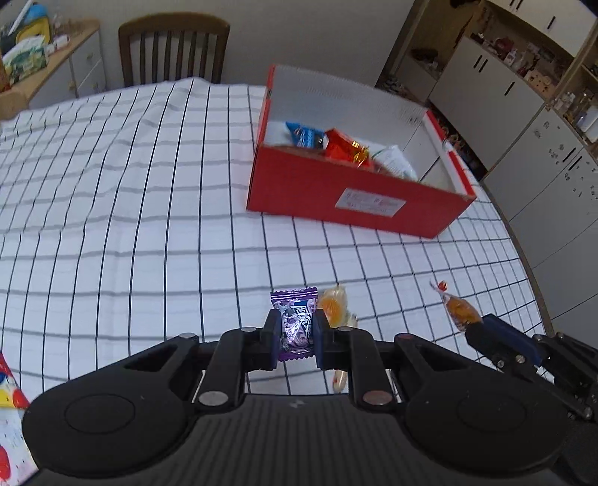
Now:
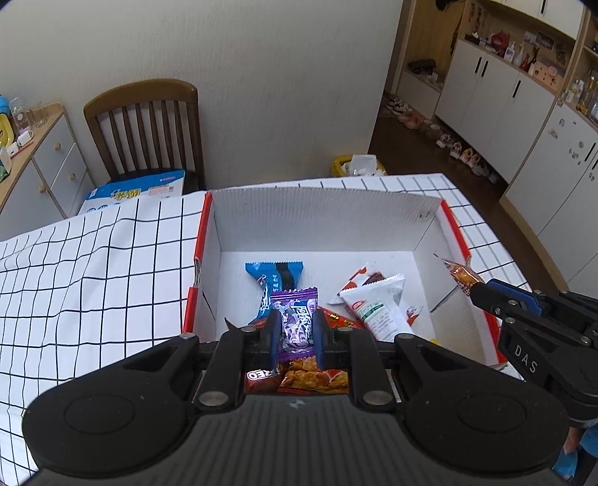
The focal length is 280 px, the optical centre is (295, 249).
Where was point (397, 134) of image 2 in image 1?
hidden
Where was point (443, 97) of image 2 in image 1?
[438, 84]
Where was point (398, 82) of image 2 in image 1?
[399, 64]
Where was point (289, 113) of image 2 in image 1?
[301, 64]
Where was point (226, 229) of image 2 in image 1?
[273, 98]
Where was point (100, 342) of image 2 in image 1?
[149, 164]
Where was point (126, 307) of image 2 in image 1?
[178, 143]
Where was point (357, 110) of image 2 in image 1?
[360, 74]
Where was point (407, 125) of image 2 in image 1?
hidden
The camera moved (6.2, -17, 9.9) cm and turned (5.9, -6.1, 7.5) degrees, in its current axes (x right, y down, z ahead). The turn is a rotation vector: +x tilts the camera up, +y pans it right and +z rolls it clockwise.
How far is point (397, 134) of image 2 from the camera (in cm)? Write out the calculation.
In image 1: hidden, so can't triangulate
Estimated depth ≈ 210.0 cm
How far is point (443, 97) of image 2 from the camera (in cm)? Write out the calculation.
In image 1: (438, 84)
Lens distortion: too large to triangulate
Estimated depth ≈ 191.2 cm
